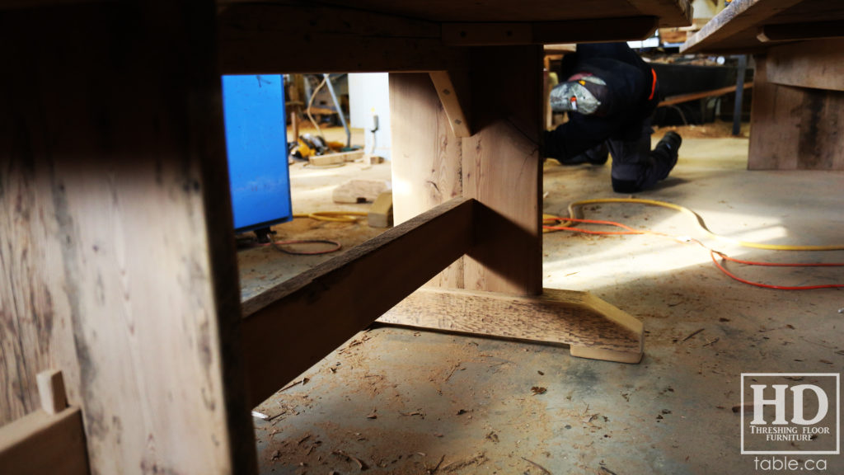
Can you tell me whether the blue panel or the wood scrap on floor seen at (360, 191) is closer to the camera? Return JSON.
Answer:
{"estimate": "blue panel"}
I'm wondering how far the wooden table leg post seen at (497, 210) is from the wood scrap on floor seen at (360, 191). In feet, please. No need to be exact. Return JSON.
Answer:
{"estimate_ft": 5}
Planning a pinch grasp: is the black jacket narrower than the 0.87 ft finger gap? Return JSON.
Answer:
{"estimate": false}
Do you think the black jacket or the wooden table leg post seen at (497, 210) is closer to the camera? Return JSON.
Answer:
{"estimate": "wooden table leg post"}
